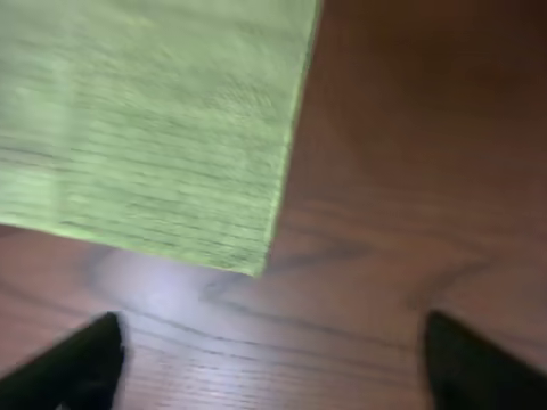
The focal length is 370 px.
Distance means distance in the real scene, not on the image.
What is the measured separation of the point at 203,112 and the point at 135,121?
4.7 centimetres

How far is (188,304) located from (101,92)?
0.156m

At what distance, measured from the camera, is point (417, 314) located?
0.249 meters

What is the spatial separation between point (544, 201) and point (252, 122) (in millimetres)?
192

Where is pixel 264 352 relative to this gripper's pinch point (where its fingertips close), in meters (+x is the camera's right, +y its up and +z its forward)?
(-0.004, -0.069, 0.165)

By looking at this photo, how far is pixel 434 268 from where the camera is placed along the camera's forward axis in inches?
9.61

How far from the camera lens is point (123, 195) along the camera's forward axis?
252mm

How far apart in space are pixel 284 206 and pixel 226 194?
0.130 ft

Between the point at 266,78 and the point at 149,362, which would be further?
the point at 149,362

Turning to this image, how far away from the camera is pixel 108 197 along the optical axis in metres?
0.253

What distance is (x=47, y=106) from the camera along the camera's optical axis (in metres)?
0.248

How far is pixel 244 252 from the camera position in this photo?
0.251 metres

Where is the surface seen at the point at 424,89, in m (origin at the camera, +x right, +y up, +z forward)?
(0.094, 0.072, 0.231)

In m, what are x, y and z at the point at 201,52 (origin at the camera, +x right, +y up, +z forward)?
(-0.047, 0.098, 0.237)

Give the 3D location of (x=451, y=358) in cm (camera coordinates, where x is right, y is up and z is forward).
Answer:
(3.8, -3.3, 7.9)

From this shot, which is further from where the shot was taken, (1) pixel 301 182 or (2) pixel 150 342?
(2) pixel 150 342

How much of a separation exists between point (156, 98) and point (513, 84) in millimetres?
225

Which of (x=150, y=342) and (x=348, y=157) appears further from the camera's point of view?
(x=150, y=342)

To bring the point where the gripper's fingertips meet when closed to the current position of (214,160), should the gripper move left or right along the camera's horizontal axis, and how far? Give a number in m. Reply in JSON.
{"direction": "left", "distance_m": 0.037}

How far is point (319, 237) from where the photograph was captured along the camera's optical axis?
247mm

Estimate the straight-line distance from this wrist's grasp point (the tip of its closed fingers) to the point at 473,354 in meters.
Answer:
0.047

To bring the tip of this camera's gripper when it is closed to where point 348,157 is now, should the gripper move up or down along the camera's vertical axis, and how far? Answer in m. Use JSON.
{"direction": "up", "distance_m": 0.065}

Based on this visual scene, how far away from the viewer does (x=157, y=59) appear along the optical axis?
0.785 feet

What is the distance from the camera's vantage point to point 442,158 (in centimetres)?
23.5

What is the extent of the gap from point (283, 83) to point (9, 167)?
7.85 inches
